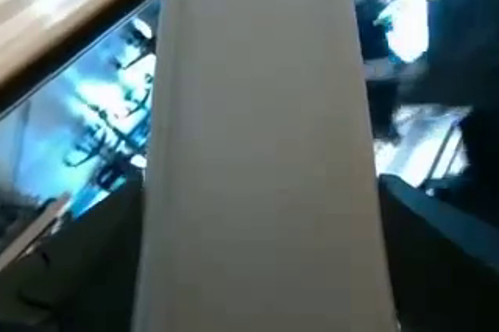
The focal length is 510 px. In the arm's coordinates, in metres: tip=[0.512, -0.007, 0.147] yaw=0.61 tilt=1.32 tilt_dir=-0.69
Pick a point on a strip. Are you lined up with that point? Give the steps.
Strip: at (258, 120)
Where the gripper would land if lowered straight down: above the image
Gap right in the image: about 0.010 m
Gap up in the image: about 0.023 m, after correcting for the viewing angle (in raw pixels, the point is below the landing spot)
Image right, in the arm's axes = (cos(yaw), sin(yaw)) = (cos(0.61), sin(0.61)) = (0.820, 0.573)
Image up, in the arm's axes = (-sin(yaw), cos(yaw)) = (-0.573, 0.820)
Move = gap right * image right + gap up * image up = 0.010 * (0.820, 0.573) + 0.023 * (-0.573, 0.820) = (-0.005, 0.025) m
New position = tip + move = (0.512, -0.007) + (-0.005, 0.025) = (0.507, 0.018) m
Length of the move = sqrt((-0.005)^2 + 0.025^2) = 0.025 m
Lined up (within 0.02 m)? 0.025 >= 0.02, so no
